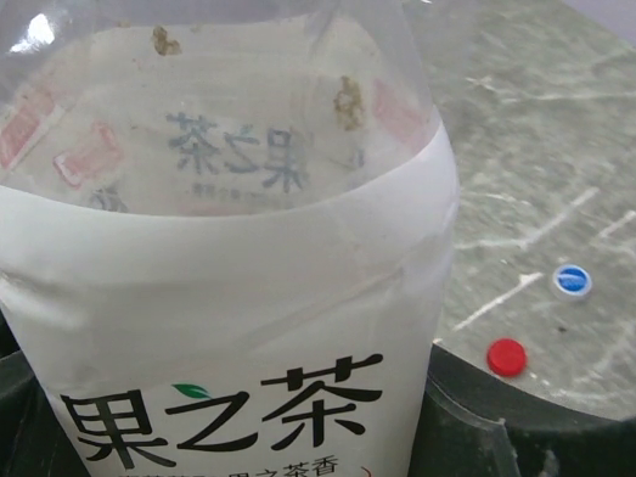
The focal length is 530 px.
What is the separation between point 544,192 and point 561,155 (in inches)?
2.03

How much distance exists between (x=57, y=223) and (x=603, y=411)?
19.27 inches

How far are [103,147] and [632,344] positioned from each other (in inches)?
20.20

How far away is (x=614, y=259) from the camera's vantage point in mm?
511

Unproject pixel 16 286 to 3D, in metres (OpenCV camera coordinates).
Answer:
(-0.039, 0.006, 0.065)

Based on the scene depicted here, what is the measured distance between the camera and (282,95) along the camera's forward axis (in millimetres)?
65

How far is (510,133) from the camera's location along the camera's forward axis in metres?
0.600

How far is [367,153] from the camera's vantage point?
67mm

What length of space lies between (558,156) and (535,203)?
65 millimetres

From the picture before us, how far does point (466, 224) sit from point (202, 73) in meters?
0.513

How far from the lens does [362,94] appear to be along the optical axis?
69mm

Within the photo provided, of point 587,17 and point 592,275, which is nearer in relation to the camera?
point 592,275

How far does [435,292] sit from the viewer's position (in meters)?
0.077

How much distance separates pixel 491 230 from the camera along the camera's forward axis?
0.544 metres

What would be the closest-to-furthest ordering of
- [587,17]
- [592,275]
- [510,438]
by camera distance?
[510,438] → [592,275] → [587,17]

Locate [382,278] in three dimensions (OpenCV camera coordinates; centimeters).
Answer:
(0.8, 0.5, 6.9)

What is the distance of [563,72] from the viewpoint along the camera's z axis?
24.78 inches

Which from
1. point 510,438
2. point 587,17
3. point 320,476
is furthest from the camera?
point 587,17

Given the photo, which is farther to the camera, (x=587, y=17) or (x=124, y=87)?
(x=587, y=17)

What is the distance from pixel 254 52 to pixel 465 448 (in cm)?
5.7

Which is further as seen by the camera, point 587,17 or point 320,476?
point 587,17

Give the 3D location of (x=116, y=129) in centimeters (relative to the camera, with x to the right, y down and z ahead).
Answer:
(-2.5, -1.3, 6.3)

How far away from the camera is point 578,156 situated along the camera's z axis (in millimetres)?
572
